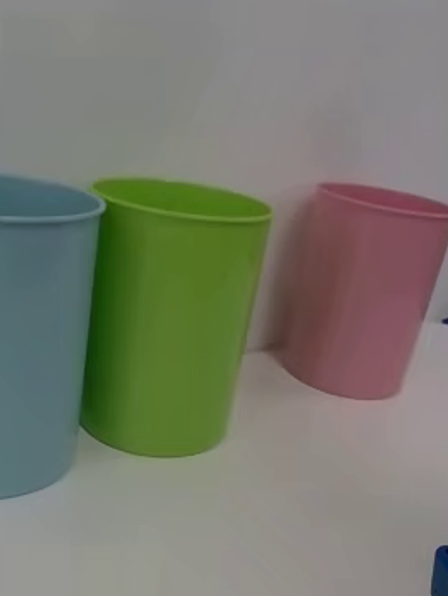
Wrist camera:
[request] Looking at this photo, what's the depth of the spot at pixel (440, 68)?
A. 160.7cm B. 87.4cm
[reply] B
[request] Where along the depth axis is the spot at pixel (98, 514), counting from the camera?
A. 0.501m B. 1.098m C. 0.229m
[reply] A
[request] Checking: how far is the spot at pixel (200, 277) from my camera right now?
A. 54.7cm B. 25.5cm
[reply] A
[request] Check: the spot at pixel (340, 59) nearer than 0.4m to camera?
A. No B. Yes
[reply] A
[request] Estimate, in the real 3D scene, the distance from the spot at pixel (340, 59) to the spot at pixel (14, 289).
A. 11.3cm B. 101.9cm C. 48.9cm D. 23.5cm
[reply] C
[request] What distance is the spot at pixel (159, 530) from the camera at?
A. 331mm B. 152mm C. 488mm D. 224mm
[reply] C
